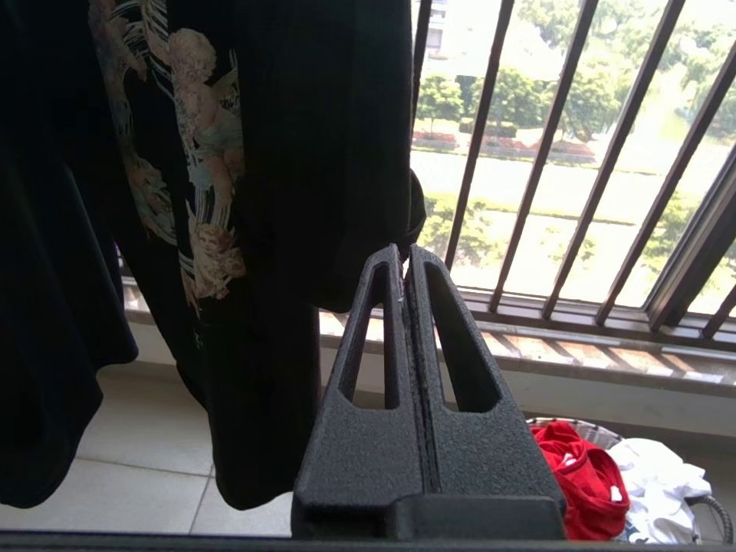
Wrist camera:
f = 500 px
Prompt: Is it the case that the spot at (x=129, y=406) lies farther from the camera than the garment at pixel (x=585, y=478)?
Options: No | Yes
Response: Yes

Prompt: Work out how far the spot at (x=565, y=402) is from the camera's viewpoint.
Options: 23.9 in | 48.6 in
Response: 48.6 in

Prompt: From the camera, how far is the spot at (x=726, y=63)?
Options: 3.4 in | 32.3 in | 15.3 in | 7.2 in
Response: 32.3 in

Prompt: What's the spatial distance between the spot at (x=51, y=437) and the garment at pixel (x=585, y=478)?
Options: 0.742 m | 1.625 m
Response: 0.742 m

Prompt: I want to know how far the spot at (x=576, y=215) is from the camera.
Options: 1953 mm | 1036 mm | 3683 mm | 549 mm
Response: 1036 mm

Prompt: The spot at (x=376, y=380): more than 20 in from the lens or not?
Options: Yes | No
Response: Yes

